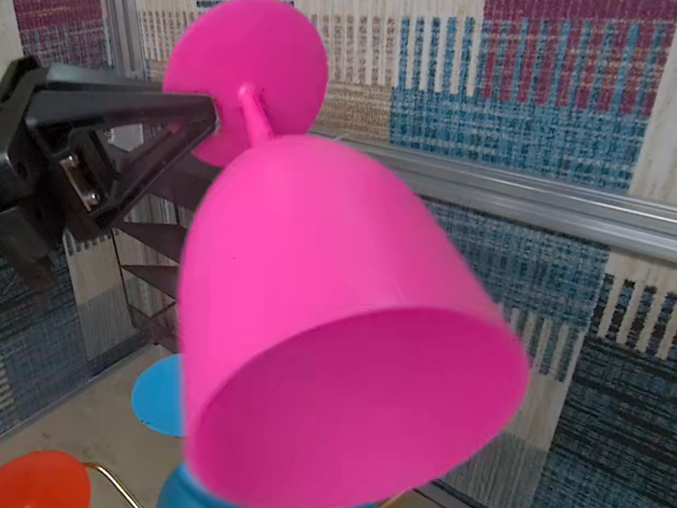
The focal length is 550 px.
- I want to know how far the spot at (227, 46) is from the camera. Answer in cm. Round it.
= 24
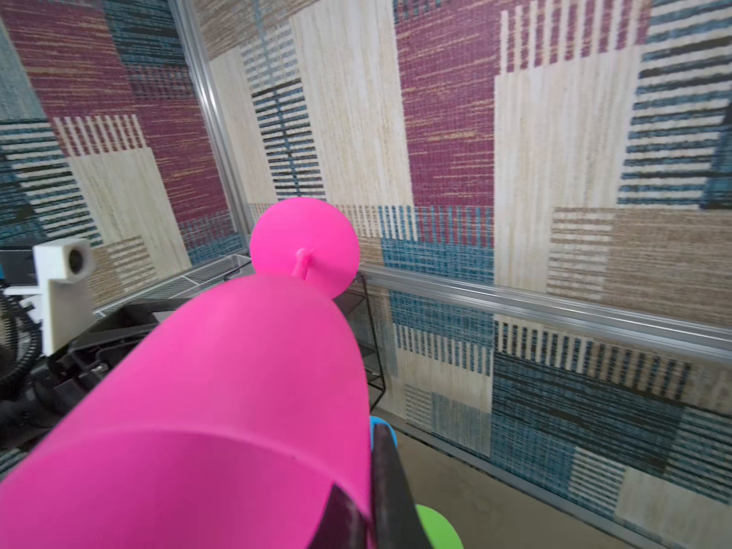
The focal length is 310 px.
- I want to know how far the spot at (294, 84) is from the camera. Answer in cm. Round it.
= 57
